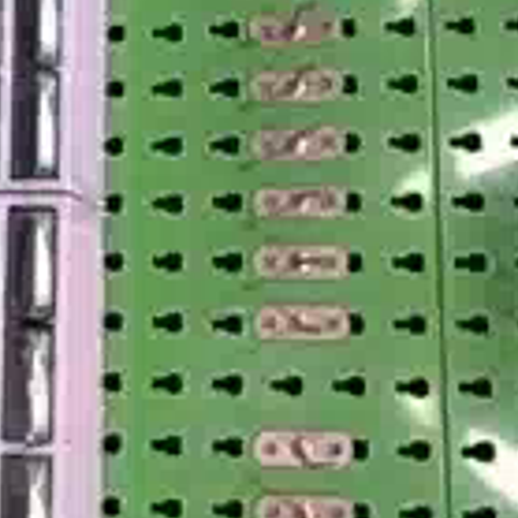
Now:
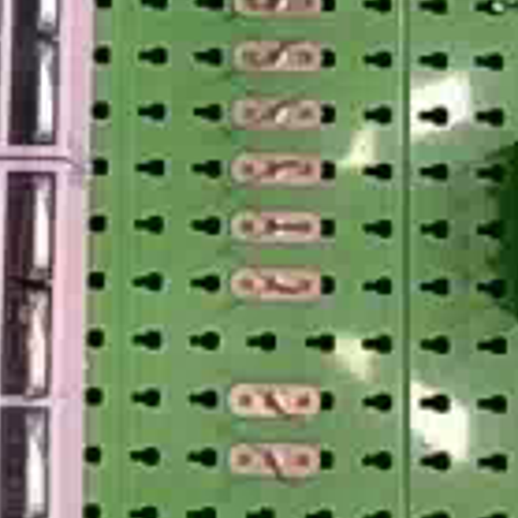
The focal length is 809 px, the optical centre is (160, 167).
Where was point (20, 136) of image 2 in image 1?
[22, 169]
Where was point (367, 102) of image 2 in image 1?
[393, 129]
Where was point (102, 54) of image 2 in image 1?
[116, 88]
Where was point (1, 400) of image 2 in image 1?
[2, 447]
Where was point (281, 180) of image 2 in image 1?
[304, 213]
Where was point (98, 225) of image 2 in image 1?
[114, 263]
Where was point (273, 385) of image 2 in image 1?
[301, 433]
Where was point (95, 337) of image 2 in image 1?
[111, 381]
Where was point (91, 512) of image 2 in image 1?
out of view
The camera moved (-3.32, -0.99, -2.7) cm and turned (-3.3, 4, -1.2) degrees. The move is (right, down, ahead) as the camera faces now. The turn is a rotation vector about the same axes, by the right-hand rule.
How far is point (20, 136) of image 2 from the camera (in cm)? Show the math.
In image 1: (22, 169)
Lens distortion: small
Corrected for the turn = (22, 169) rotated by (3.3, -4, 1.2) degrees = (-37, 118)
Shift in x = -37 - 20 = -57 px
Pixels from centre = -37 - 160 = -197 px
Depth = (focal length · move right - pixels from centre · move ahead) / shift = (809 · (-3.32) - (-197) · (-2.7)) / (-57) = (-2685.88 - 531.9) / (-57) = -3217.78 / (-57) = 56.5 cm
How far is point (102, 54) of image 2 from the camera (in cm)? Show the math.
In image 1: (116, 88)
Lens distortion: small
Corrected for the turn = (116, 88) rotated by (3.3, -4, 1.2) degrees = (61, 38)
Shift in x = 61 - 102 = -41 px
Pixels from centre = 61 - 160 = -99 px
Depth = (focal length · move right - pixels from centre · move ahead) / shift = (809 · (-3.32) - (-99) · (-2.7)) / (-41) = (-2685.88 - 267.3) / (-41) = -2953.18 / (-41) = 72.0 cm
